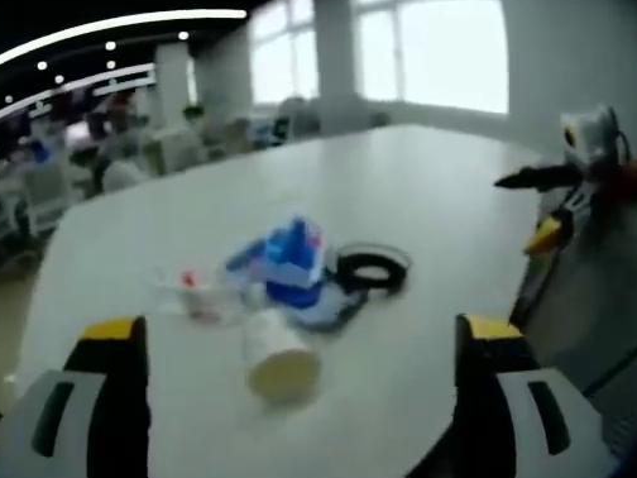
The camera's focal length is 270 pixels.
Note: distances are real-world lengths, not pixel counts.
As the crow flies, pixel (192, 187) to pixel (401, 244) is 69.4 cm.
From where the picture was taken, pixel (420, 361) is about 26.8 cm away.
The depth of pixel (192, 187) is 82.4 cm.
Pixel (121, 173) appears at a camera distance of 185.8 cm.
